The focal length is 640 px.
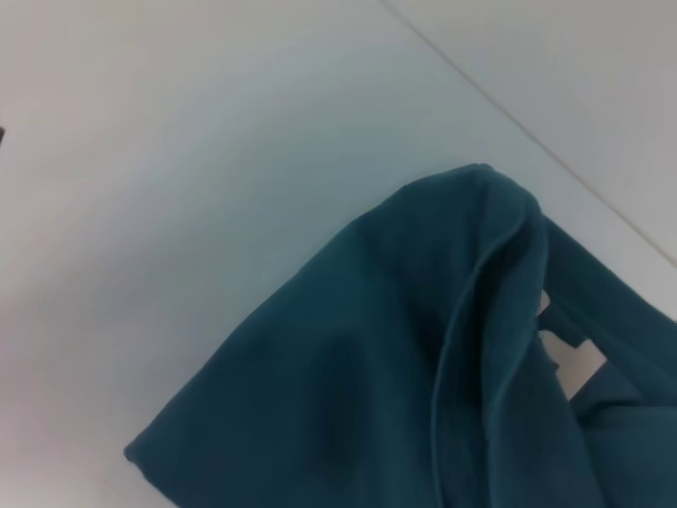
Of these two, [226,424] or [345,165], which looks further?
[345,165]

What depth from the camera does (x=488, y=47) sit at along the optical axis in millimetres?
444

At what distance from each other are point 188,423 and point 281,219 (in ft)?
0.43

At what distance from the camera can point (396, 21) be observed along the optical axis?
0.45 metres

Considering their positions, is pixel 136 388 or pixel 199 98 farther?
pixel 199 98

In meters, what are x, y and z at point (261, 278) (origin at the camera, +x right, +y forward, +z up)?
(-0.042, 0.327, -0.011)

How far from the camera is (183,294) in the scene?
31.8 cm

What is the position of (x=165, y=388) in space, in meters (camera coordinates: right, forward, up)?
(-0.081, 0.291, -0.060)

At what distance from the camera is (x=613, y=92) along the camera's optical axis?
428mm

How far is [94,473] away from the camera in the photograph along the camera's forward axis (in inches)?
10.54

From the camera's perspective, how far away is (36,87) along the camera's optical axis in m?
0.39

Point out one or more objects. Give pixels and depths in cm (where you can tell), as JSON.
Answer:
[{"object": "pale tag", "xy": [577, 365], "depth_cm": 30.9}, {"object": "shirt", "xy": [402, 369]}]

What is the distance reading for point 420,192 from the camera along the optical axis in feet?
1.13

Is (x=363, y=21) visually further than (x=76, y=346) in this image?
Yes

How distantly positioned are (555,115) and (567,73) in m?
0.04

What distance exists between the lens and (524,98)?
41.8 cm

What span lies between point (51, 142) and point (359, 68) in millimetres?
193

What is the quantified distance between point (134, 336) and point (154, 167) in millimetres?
105
